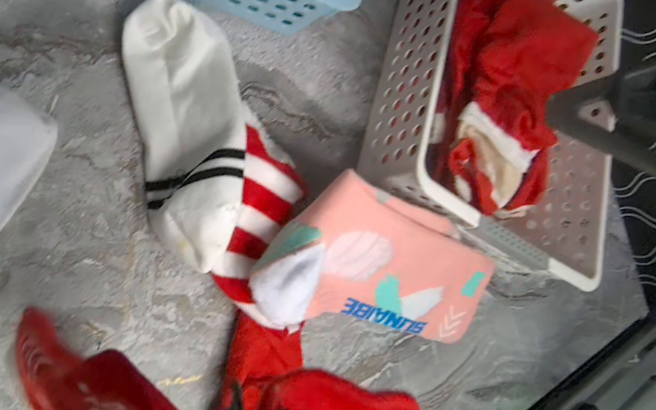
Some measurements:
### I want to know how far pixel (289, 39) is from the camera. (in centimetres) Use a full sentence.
The distance between the lens and pixel (289, 39) is 39.6cm.

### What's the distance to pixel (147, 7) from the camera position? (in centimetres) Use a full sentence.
The distance between the lens and pixel (147, 7) is 30.7cm.

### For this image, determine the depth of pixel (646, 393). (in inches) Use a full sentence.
Seen from the camera, pixel (646, 393) lies at a depth of 24.5in.

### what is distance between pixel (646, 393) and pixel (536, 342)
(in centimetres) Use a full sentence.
distance from pixel (646, 393) to pixel (536, 342) is roughly 18.6cm

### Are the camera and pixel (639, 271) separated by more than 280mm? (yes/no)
yes

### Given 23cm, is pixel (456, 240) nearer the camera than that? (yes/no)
no

